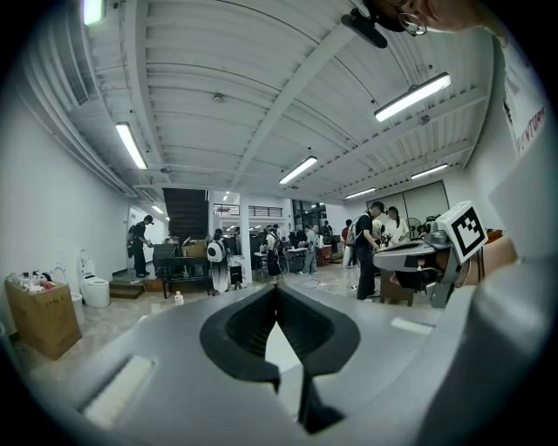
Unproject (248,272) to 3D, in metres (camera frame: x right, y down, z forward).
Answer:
(-0.783, 1.427, 3.492)

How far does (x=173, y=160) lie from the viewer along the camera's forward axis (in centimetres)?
230.6

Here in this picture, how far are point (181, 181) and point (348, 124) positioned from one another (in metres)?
4.203

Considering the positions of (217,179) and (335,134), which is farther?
(217,179)

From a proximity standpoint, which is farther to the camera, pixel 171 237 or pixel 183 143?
pixel 171 237

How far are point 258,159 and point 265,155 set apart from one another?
225 millimetres

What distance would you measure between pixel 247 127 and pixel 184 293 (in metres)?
3.732

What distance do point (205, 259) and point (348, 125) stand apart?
3933mm

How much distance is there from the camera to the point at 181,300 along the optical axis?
0.804 m

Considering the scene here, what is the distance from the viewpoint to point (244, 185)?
3949 millimetres

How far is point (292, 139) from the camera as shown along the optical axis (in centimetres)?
222.2

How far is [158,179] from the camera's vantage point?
8.595 feet

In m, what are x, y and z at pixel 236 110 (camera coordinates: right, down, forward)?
(-0.566, -1.569, 1.484)

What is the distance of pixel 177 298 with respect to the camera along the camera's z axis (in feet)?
2.669

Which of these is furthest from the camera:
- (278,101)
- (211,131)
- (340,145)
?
(340,145)

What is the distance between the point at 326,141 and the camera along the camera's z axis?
89.07 inches

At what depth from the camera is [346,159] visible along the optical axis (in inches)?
109.45

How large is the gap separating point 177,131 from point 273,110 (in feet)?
5.256

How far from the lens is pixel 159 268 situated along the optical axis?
8.152 feet

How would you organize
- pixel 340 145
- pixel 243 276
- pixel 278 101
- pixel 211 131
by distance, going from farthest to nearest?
pixel 243 276 > pixel 340 145 > pixel 211 131 > pixel 278 101

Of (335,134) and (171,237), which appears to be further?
(171,237)

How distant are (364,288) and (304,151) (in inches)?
114.66

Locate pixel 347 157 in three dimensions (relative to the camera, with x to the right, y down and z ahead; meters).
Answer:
(1.641, -1.497, 2.677)
